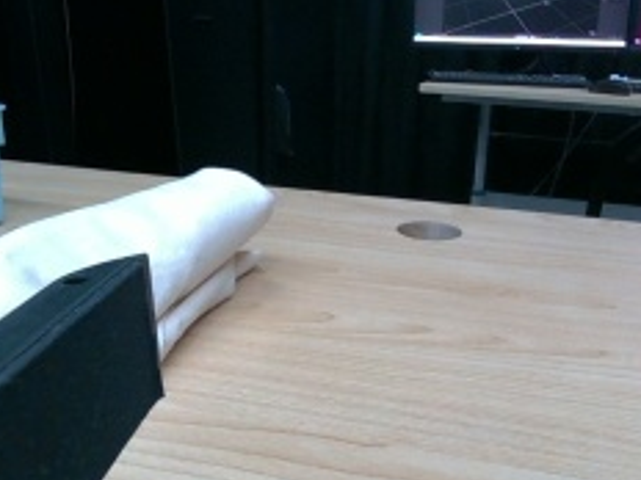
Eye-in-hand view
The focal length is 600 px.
Q: Report the depth value at the towel at pixel (53,260). (in meters) Number only.
A: 0.244
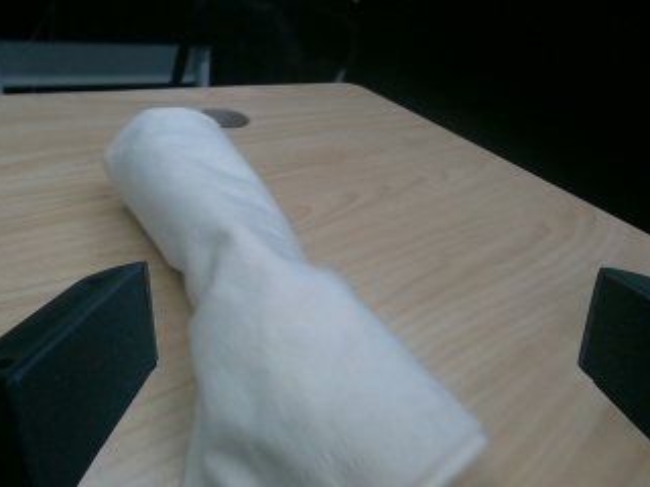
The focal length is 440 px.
Q: Report the depth value at the towel at pixel (299,374). (in meters) Number only.
A: 0.143
